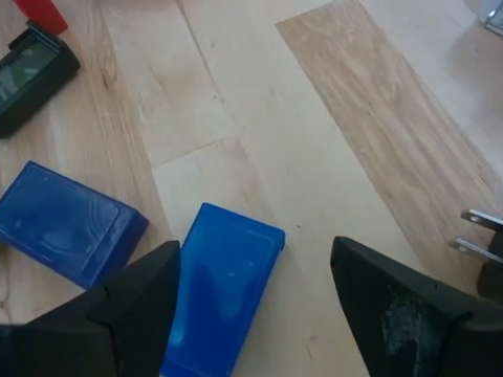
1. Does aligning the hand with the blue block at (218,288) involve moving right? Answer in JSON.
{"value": false}
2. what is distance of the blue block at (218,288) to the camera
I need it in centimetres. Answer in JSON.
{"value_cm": 12}
